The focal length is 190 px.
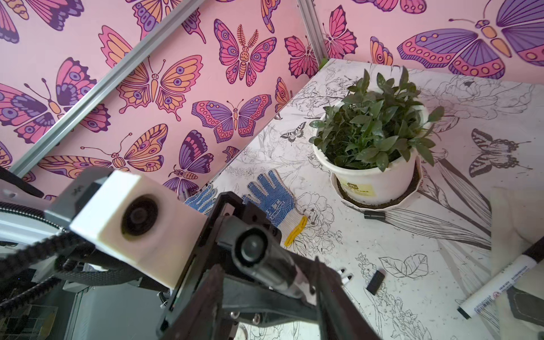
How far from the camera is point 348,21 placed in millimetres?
574

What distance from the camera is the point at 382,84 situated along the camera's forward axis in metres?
0.29

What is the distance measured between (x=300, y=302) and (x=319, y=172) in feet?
1.30

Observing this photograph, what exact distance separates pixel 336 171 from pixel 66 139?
0.69 m

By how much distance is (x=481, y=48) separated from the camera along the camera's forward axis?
386 mm

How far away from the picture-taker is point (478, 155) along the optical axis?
1.114 ft

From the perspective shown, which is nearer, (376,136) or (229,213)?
(229,213)

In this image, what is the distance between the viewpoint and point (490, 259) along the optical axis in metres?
0.27

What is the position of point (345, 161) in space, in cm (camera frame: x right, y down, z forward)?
(11.5, -1.2, 30.2)

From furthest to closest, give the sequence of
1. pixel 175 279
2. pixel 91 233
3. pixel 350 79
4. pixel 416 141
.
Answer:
pixel 350 79 > pixel 416 141 > pixel 175 279 > pixel 91 233

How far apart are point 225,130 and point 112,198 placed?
2.154 ft

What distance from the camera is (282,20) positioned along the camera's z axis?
2.070 ft

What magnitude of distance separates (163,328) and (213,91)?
620mm

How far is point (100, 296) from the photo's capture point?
661mm

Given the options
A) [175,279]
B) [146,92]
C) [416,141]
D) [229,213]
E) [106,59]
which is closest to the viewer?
[175,279]

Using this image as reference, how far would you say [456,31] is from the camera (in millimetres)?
397

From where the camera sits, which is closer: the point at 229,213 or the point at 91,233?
the point at 91,233

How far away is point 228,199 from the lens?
0.17 m

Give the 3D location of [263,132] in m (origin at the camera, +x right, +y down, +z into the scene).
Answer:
(-0.032, -0.127, 0.684)

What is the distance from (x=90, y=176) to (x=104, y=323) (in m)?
0.78

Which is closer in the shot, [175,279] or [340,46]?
[175,279]

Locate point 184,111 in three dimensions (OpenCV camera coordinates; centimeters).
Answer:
(-28.4, -18.0, 61.2)

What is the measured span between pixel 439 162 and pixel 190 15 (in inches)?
26.37
